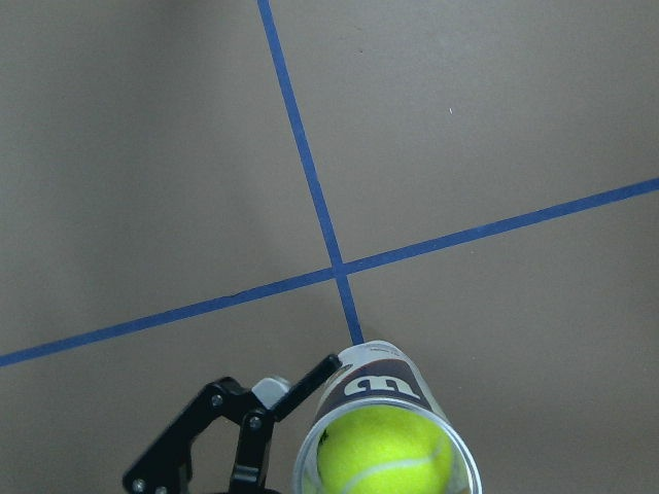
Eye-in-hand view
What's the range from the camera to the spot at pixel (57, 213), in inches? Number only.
17.2
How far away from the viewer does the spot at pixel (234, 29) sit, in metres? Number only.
0.439
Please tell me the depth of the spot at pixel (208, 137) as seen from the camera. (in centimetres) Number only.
43.1
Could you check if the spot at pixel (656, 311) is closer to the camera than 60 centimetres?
yes
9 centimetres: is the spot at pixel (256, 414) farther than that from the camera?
yes
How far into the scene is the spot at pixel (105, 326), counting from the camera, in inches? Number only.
16.7
